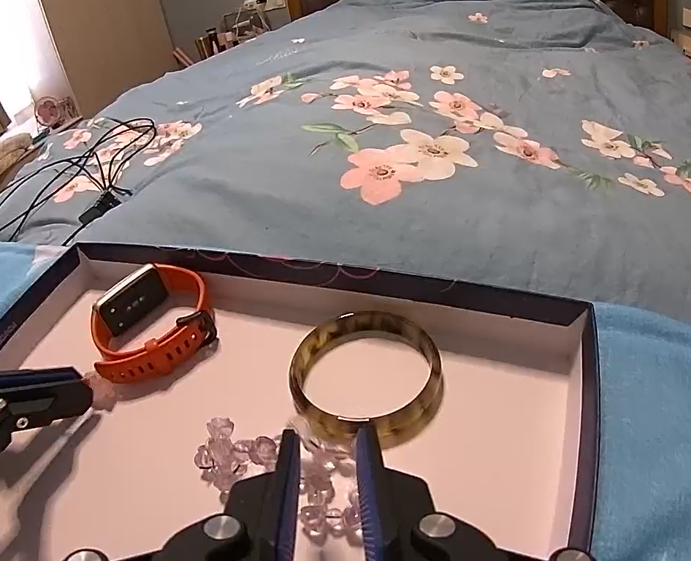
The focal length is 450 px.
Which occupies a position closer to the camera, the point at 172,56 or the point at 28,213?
the point at 28,213

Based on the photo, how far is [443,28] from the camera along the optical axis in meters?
1.09

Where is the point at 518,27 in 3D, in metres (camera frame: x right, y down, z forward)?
(0.549, -0.815, 1.185)

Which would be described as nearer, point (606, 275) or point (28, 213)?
point (606, 275)

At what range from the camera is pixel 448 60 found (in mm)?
776

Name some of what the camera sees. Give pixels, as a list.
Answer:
- clear crystal bead bracelet (264, 449)
- amber bangle (365, 372)

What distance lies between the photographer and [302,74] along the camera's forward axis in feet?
2.48

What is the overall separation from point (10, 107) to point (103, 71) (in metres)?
0.58

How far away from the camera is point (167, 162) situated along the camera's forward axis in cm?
56.8

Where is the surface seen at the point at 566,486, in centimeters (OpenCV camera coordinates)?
(7.5, 6.6, 12.5)

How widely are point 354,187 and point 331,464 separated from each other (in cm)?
30.8

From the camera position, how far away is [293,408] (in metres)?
0.17

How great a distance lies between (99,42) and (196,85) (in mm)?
1605

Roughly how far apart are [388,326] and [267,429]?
69 mm

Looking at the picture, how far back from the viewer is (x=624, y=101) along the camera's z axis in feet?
2.25

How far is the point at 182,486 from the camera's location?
0.497 feet

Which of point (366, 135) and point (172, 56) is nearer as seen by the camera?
point (366, 135)

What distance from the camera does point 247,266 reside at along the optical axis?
0.702 ft
